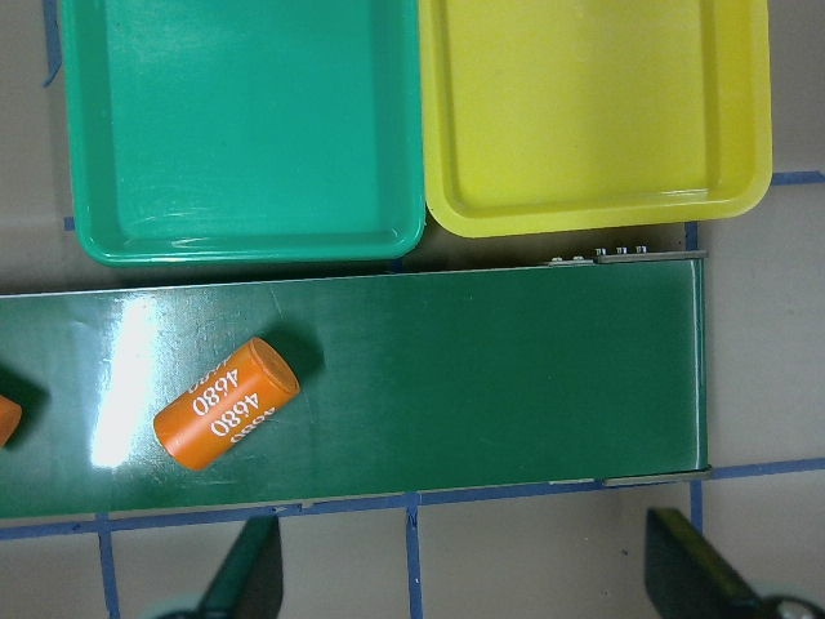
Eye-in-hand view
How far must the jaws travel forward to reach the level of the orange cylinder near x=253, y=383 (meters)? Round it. ~0.21 m
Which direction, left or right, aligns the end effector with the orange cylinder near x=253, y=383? left
